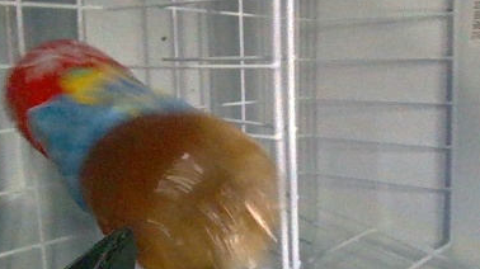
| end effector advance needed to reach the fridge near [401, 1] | 386 mm |
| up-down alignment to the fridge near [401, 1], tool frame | down by 57 mm |
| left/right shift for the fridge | right by 87 mm |
